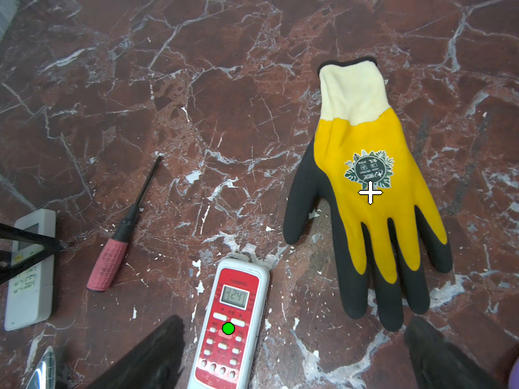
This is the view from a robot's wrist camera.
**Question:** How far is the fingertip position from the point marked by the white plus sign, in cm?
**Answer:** That's about 13.9 cm.

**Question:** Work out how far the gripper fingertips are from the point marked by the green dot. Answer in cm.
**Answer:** About 14.0 cm straight-line.

